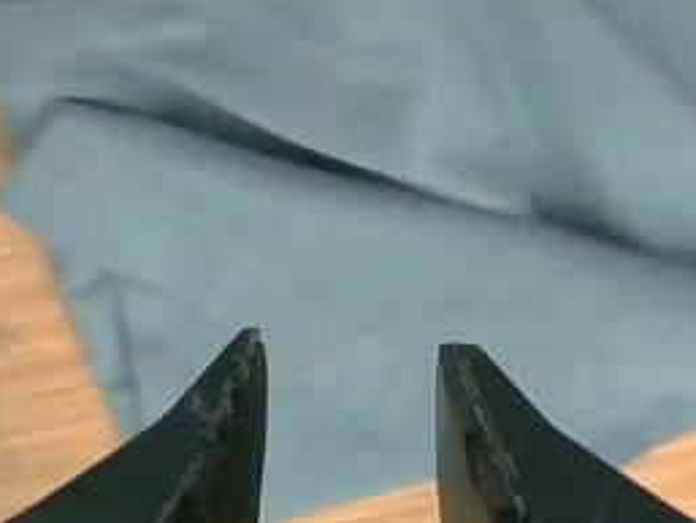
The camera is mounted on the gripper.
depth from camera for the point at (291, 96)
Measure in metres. 0.249 m
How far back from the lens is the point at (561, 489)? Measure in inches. 3.5 in
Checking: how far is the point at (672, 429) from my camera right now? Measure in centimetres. 32.1 cm
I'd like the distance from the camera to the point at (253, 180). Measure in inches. 10.2 in
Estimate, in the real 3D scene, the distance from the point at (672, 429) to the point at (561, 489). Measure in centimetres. 24.8 cm
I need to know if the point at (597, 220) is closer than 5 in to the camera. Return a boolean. false
